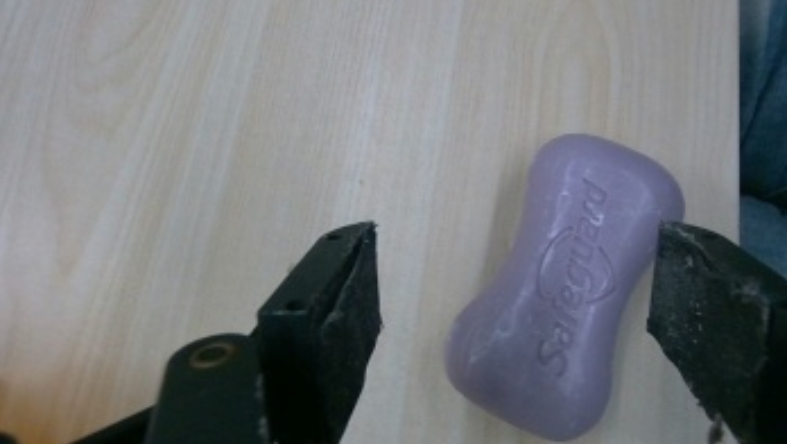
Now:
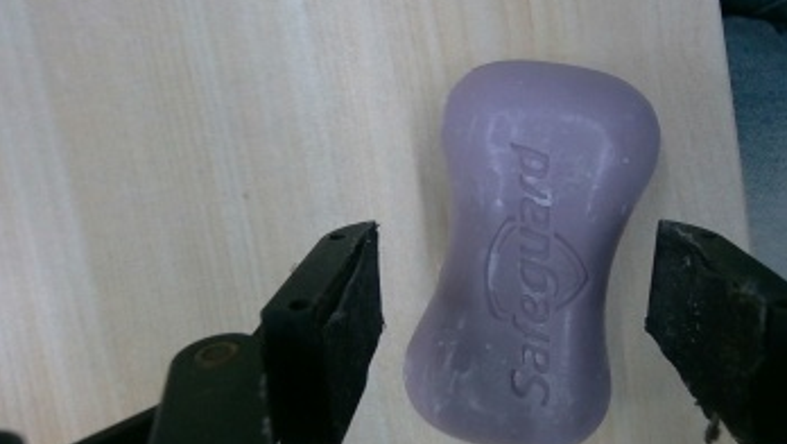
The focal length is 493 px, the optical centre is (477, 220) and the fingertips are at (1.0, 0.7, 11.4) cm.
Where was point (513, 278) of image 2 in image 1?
[561, 270]
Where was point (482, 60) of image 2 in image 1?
[569, 132]
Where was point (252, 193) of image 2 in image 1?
[367, 181]
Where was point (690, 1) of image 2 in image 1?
[719, 143]
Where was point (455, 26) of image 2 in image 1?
[552, 113]
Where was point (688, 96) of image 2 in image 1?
[707, 205]
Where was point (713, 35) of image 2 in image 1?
[732, 167]
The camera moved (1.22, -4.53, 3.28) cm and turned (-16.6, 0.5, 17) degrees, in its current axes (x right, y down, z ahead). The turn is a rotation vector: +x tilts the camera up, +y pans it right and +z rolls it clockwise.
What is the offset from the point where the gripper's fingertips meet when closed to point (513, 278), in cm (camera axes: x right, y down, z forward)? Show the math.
In image 1: (561, 270)
Lens distortion: small
Corrected for the turn = (561, 270) rotated by (16.6, -0.5, -17) degrees = (548, 101)
Shift in y = 101 - 278 = -177 px
Pixels from centre = 101 - 220 = -119 px
Depth = (focal length · move down - pixels from centre · move ahead) / shift = (493 · (-4.53) - (-119) · 3.28) / (-177) = (-2233.29 - (-390.32)) / (-177) = -1842.97 / (-177) = 10.4 cm
Right of the camera = (x - centre x) · depth / focal length = (513 - 477) · 10.4 / 493 = 0.8 cm
Down from the camera = (y - centre y) · depth / focal length = (278 - 220) · 10.4 / 493 = 1.2 cm
Offset = (right, down, depth) - fingertips = (0.8, 1.2, 10.4) - (1.0, 0.7, 11.4) = (-0.2, 0.5, -1.0) cm
Would the fingertips close on that exact spot? yes
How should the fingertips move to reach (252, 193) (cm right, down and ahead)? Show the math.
In image 1: (367, 181)
Lens distortion: small
Corrected for the turn = (367, 181) rotated by (16.6, -0.5, -17) degrees = (327, 70)
Shift in y = 70 - 193 = -123 px
Pixels from centre = 70 - 220 = -150 px
Depth = (focal length · move down - pixels from centre · move ahead) / shift = (493 · (-4.53) - (-150) · 3.28) / (-123) = (-2233.29 - (-492)) / (-123) = -1741.29 / (-123) = 14.2 cm
Right of the camera = (x - centre x) · depth / focal length = (252 - 477) · 14.2 / 493 = -6.5 cm
Down from the camera = (y - centre y) · depth / focal length = (193 - 220) · 14.2 / 493 = -0.8 cm
Offset = (right, down, depth) - fingertips = (-6.5, -0.8, 14.2) - (1.0, 0.7, 11.4) = (-7.5, -1.5, 2.8) cm
Would the fingertips close on that exact spot? no
